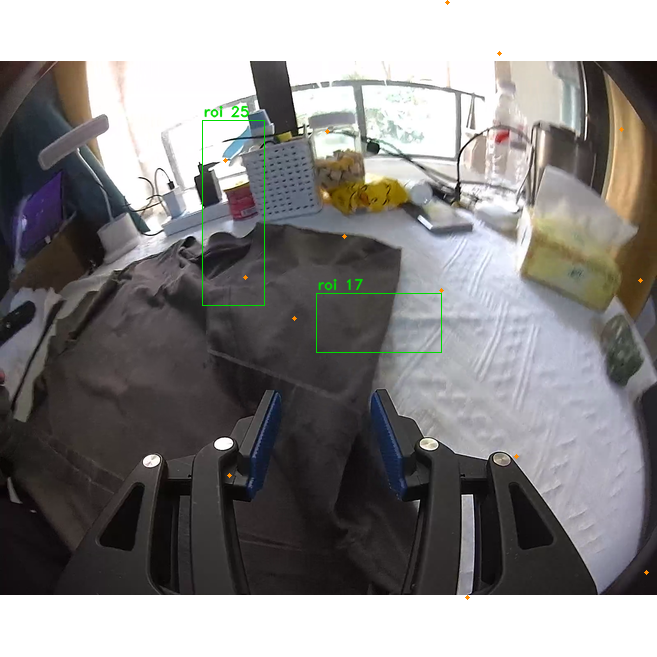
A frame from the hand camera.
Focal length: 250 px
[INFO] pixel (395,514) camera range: 100 mm
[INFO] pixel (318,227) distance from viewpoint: 311 mm
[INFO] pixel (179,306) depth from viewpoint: 234 mm
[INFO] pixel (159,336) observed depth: 213 mm
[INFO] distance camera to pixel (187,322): 218 mm
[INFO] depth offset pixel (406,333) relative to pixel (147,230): -288 mm
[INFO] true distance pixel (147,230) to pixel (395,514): 675 mm
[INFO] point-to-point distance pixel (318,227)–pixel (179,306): 195 mm
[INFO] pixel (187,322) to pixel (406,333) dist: 195 mm
